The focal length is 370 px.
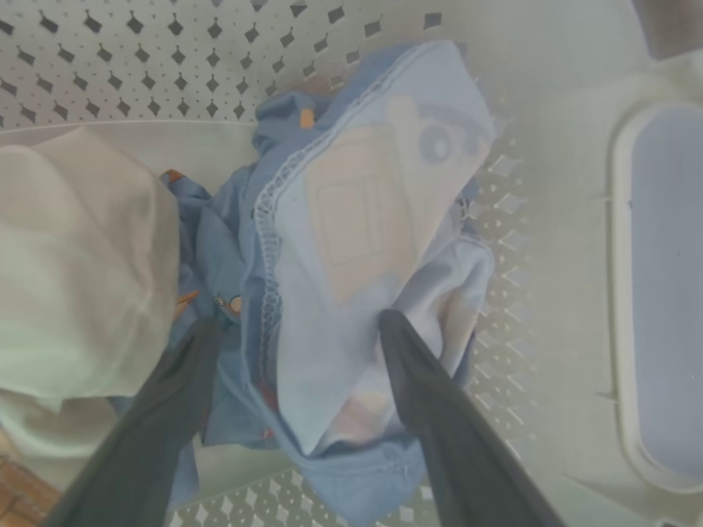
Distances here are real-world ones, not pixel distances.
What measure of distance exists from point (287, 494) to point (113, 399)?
4.01 inches

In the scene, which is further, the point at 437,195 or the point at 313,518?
the point at 313,518

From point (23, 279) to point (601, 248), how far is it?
0.487ft

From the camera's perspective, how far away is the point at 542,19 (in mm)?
100

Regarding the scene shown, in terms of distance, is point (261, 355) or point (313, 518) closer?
point (261, 355)

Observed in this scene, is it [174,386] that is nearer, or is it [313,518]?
[174,386]

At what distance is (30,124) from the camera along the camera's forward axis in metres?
0.126

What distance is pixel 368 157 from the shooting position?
97 millimetres

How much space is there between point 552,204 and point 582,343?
0.043 metres

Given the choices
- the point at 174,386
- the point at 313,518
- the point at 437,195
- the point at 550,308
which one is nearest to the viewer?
the point at 174,386

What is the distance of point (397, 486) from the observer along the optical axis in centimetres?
11.8

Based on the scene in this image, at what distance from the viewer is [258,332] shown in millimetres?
108

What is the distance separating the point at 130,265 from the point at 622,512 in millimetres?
163

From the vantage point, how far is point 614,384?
108 millimetres

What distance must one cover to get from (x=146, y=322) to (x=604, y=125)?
0.140 meters

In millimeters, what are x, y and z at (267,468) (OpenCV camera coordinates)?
(-42, 104, 177)

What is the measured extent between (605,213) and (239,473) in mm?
181

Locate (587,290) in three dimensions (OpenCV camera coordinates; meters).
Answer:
(0.068, 0.008, 0.113)

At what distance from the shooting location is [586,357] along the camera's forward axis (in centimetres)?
11.6

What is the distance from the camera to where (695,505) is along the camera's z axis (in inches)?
3.77

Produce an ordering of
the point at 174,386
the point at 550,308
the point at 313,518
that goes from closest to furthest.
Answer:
1. the point at 174,386
2. the point at 550,308
3. the point at 313,518

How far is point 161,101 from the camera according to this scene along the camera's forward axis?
137 millimetres

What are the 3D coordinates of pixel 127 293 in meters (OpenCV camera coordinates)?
(-0.066, 0.009, 0.103)
